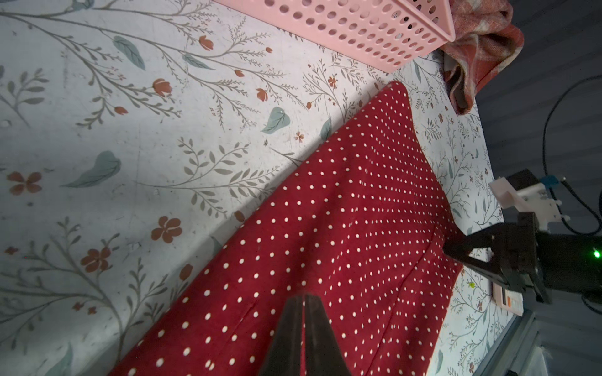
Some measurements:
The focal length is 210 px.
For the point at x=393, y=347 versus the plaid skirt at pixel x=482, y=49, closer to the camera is the point at x=393, y=347.
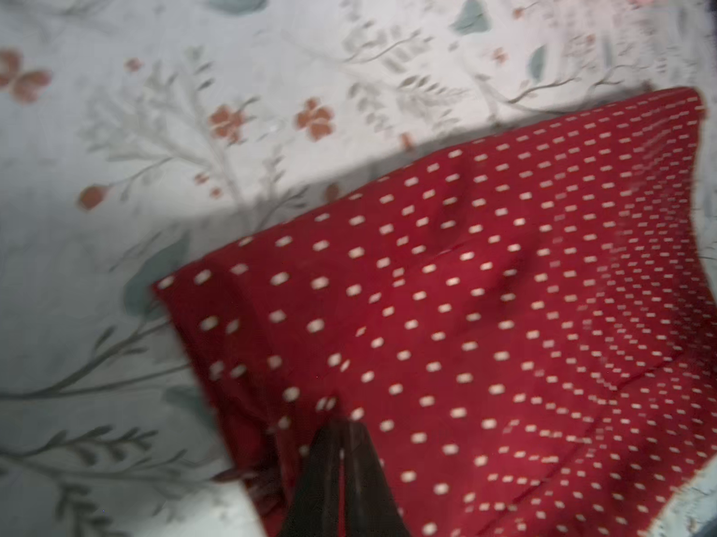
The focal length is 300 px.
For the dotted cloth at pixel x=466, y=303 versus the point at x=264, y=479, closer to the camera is the point at x=264, y=479.
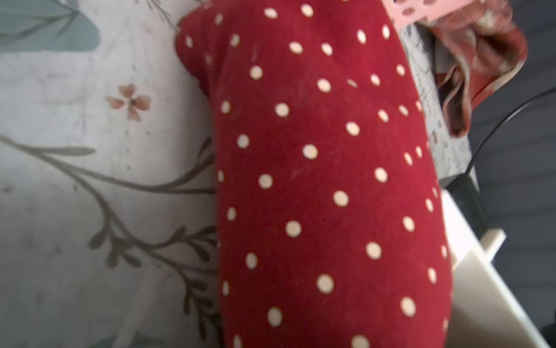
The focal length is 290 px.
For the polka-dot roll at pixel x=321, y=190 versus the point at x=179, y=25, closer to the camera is the polka-dot roll at pixel x=321, y=190.
